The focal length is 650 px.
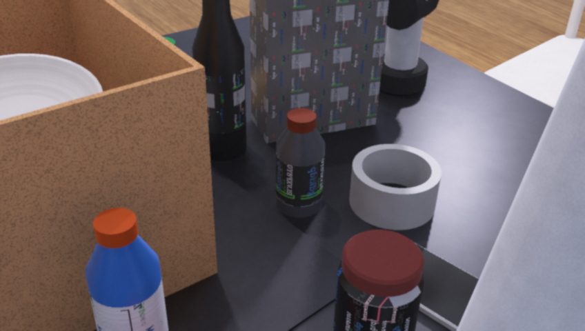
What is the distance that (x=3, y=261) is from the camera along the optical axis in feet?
1.584

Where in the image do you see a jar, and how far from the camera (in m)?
(379, 283), 0.423 m

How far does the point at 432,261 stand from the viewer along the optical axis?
25.39 inches

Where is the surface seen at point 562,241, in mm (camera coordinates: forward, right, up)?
(231, 96, -27)

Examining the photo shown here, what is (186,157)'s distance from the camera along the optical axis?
542 millimetres

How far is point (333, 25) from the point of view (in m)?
0.774

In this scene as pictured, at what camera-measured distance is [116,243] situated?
1.501 feet

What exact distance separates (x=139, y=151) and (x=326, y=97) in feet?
1.197

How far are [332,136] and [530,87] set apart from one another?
85.5cm

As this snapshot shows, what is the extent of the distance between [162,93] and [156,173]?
0.071 m

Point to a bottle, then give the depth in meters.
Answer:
[299,165], 0.673 meters

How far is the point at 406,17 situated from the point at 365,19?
0.393 ft

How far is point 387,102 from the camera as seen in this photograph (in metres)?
0.932

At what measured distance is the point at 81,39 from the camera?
28.55 inches

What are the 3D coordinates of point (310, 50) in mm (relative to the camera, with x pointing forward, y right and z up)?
(782, 22, 138)

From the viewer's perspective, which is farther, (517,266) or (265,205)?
(265,205)

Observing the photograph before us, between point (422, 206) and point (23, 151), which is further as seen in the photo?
point (422, 206)

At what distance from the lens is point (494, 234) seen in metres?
0.695
